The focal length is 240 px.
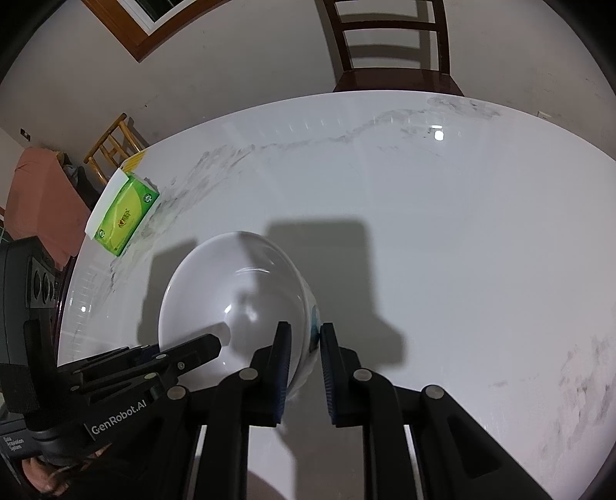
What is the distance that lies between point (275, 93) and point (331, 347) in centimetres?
102.1

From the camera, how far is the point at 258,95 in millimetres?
792

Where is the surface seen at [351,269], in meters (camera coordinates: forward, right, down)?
(0.184, 0.038, 0.003)

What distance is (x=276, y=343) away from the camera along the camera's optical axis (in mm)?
98

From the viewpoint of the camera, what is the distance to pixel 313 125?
263 mm

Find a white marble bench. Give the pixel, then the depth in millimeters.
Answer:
(443, 239), 166 millimeters

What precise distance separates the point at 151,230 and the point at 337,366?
0.345 meters

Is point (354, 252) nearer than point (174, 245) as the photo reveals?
Yes

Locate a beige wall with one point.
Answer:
[250, 57]

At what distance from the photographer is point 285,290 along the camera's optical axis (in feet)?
0.548

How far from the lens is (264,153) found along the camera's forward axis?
0.272 metres

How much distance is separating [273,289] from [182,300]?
6.9cm

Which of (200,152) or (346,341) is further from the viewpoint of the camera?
(200,152)

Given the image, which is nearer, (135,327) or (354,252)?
(354,252)

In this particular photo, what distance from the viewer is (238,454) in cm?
4.5

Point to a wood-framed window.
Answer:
(154,19)

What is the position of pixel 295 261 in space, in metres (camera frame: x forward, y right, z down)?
(0.203, -0.007, -0.004)

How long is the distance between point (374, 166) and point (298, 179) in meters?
0.079

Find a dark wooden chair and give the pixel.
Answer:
(388, 46)

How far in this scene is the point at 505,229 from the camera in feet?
0.483

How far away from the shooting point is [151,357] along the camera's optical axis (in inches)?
5.01
